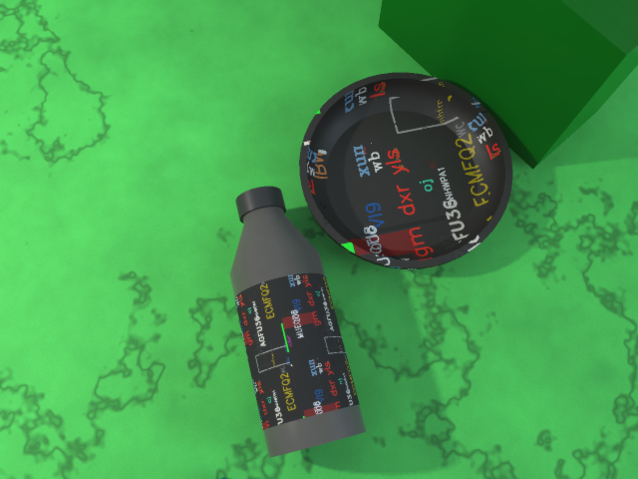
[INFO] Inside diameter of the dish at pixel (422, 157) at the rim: 13 cm
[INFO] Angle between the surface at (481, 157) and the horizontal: 42 deg
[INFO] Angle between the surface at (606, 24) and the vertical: 90 deg
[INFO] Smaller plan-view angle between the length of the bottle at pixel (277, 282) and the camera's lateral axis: 76 deg
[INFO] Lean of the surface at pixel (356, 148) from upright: 90 deg
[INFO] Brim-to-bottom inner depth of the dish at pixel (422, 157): 2 cm
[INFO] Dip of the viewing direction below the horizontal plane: 72 deg
